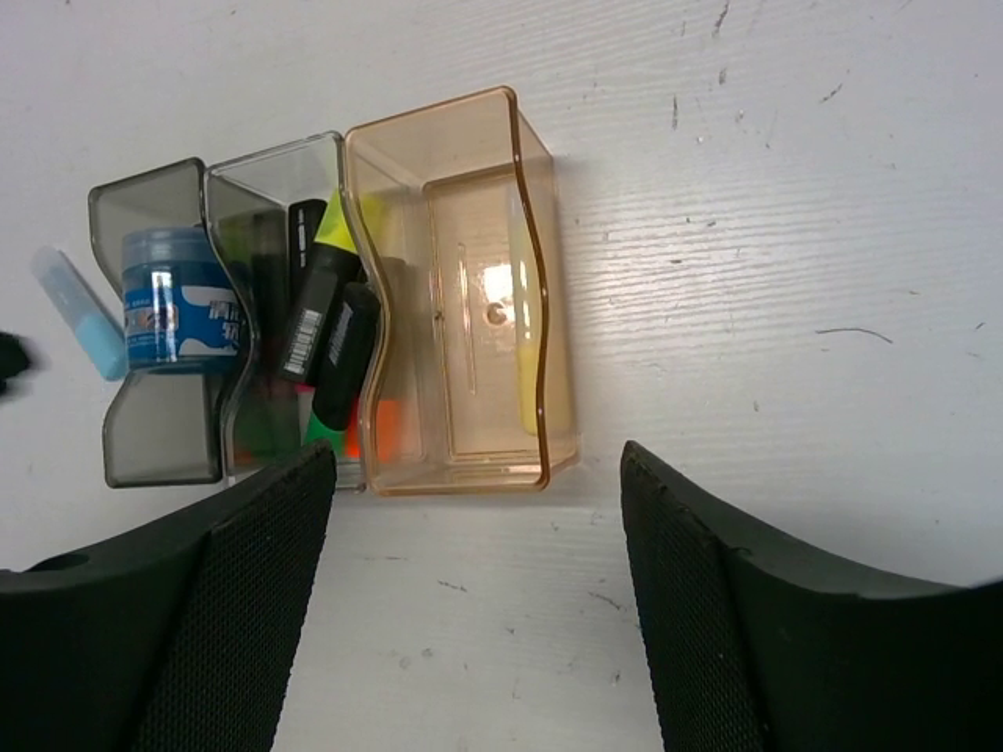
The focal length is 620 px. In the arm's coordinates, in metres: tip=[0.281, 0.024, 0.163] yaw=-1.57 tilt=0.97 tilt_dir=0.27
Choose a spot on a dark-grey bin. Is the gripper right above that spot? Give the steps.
Dark-grey bin: pixel (149, 447)
Going straight down, the gripper lands at: (604, 431)
Offset right in the picture ≈ -0.245 m
Offset up in the picture ≈ -0.013 m
Picture right, in the arm's axes = (cos(yaw), sin(yaw)) = (cos(-1.57), sin(-1.57)) = (0.001, -1.000)
Picture up, in the arm's axes = (-sin(yaw), cos(yaw)) = (1.000, 0.001)
Move = offset right × picture right + offset up × picture up = -0.245 × (0.001, -1.000) + (-0.013) × (1.000, 0.001) = (-0.013, 0.245) m
Goal = tip + move = (0.281, 0.024) + (-0.013, 0.245) = (0.268, 0.269) m
Length of the move = √((-0.013)² + 0.245²) = 0.245 m
Lined up (within 0.02 m)? 0.245 ≥ 0.02, so no
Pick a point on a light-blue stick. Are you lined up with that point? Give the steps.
Light-blue stick: pixel (80, 314)
Going straight down, the gripper lands at: (604, 431)
Offset right in the picture ≈ -0.340 m
Offset up in the picture ≈ 0.069 m
Picture right, in the arm's axes = (cos(yaw), sin(yaw)) = (cos(-1.57), sin(-1.57)) = (0.001, -1.000)
Picture up, in the arm's axes = (-sin(yaw), cos(yaw)) = (1.000, 0.001)
Move = offset right × picture right + offset up × picture up = -0.340 × (0.001, -1.000) + 0.069 × (1.000, 0.001) = (0.069, 0.340) m
Goal = tip + move = (0.281, 0.024) + (0.069, 0.340) = (0.350, 0.364) m
Length of the move = √(0.069² + 0.340²) = 0.347 m
Lined up (within 0.02 m)? 0.347 ≥ 0.02, so no
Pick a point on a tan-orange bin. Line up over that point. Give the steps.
Tan-orange bin: pixel (455, 455)
Going straight down, the gripper lands at: (604, 431)
Offset right in the picture ≈ -0.077 m
Offset up in the picture ≈ -0.014 m
Picture right, in the arm's axes = (cos(yaw), sin(yaw)) = (cos(-1.57), sin(-1.57)) = (0.001, -1.000)
Picture up, in the arm's axes = (-sin(yaw), cos(yaw)) = (1.000, 0.001)
Move = offset right × picture right + offset up × picture up = -0.077 × (0.001, -1.000) + (-0.014) × (1.000, 0.001) = (-0.014, 0.077) m
Goal = tip + move = (0.281, 0.024) + (-0.014, 0.077) = (0.267, 0.101) m
Length of the move = √((-0.014)² + 0.077²) = 0.078 m
Lined up before the move (within 0.02 m)? 0.078 ≥ 0.02, so no
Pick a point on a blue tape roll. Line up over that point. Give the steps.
Blue tape roll: pixel (173, 314)
Going straight down, the gripper lands at: (604, 431)
Offset right in the picture ≈ -0.203 m
Offset up in the picture ≈ 0.056 m
Picture right, in the arm's axes = (cos(yaw), sin(yaw)) = (cos(-1.57), sin(-1.57)) = (0.001, -1.000)
Picture up, in the arm's axes = (-sin(yaw), cos(yaw)) = (1.000, 0.001)
Move = offset right × picture right + offset up × picture up = -0.203 × (0.001, -1.000) + 0.056 × (1.000, 0.001) = (0.056, 0.203) m
Goal = tip + move = (0.281, 0.024) + (0.056, 0.203) = (0.337, 0.227) m
Length of the move = √(0.056² + 0.203²) = 0.211 m
Lined up before the move (within 0.02 m)? 0.211 ≥ 0.02, so no
